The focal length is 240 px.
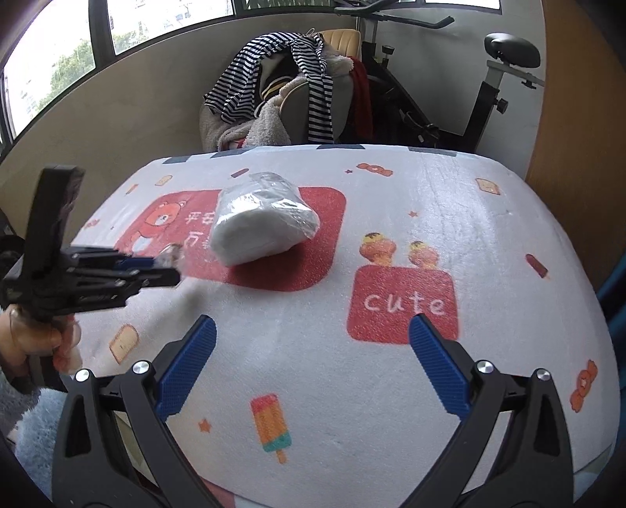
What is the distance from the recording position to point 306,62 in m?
0.562

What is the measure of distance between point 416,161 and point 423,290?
0.872 feet

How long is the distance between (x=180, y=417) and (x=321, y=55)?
2.894 feet

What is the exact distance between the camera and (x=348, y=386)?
5.90 inches

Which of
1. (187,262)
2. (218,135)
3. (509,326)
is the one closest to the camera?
(509,326)

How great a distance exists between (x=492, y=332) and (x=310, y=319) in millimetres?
160

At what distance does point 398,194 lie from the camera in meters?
0.302

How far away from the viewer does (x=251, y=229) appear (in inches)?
8.26

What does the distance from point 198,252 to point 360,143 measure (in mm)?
774

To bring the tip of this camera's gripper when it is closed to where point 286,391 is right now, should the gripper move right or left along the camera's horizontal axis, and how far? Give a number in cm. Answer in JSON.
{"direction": "left", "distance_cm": 2.0}

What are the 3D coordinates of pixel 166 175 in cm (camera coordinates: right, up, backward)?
(-36.2, 18.6, -49.2)

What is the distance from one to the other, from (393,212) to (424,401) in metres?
0.211

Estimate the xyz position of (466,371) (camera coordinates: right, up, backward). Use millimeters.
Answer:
(53, -42, -63)

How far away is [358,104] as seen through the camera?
73.3 centimetres

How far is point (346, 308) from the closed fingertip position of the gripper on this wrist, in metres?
0.073

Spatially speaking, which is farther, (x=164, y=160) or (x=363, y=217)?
(x=164, y=160)

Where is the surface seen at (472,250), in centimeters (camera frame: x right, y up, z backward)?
(17.0, 0.1, -21.8)

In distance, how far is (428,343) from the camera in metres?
0.088

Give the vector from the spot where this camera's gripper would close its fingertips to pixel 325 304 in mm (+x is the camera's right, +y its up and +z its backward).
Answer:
(9, -9, -73)

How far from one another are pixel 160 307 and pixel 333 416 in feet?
0.673

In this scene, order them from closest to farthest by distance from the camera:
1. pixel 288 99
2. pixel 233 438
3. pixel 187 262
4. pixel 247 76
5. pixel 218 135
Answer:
pixel 233 438 → pixel 187 262 → pixel 288 99 → pixel 247 76 → pixel 218 135

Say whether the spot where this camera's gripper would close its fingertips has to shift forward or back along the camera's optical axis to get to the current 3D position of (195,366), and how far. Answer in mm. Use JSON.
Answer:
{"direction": "back", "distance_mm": 46}

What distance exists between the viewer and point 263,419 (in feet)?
0.454

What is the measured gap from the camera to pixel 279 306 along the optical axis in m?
0.207

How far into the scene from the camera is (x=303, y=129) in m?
0.622

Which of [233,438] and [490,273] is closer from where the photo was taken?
[233,438]

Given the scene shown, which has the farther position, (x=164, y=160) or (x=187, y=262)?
(x=164, y=160)
